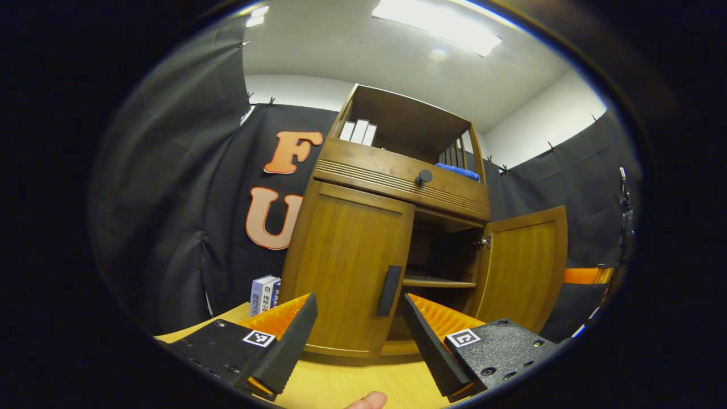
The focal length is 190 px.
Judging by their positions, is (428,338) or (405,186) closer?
(428,338)

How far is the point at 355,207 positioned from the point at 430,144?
725mm

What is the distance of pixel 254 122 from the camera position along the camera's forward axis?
0.881 metres

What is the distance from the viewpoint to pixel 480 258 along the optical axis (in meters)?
0.456

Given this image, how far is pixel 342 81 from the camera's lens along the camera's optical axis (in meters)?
1.656

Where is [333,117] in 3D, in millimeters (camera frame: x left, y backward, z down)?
(165, -968, -625)

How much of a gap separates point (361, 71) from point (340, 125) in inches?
72.93

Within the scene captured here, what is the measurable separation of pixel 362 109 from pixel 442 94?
177.9 cm

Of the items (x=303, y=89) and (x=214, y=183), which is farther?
(x=303, y=89)

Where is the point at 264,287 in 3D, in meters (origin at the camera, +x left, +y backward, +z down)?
(0.285, -0.435, 0.267)

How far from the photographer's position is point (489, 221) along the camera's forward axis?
46.7 centimetres

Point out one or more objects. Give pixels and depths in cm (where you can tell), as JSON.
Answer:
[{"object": "wooden shoe cabinet", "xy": [363, 170], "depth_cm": 45.7}, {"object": "round black knob", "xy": [423, 177], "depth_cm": 44.0}, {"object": "black vertical handle", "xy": [389, 290], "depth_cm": 35.1}, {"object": "tabletop", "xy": [346, 383]}, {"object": "blue cloth", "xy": [458, 170], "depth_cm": 53.6}]

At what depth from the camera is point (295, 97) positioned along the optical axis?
150.8cm

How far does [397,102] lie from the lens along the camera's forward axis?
0.687 metres

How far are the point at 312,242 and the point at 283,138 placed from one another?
31.33 inches

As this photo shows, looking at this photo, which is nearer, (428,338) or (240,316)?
(428,338)

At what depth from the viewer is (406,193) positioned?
0.455m

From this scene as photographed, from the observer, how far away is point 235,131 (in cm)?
81.2
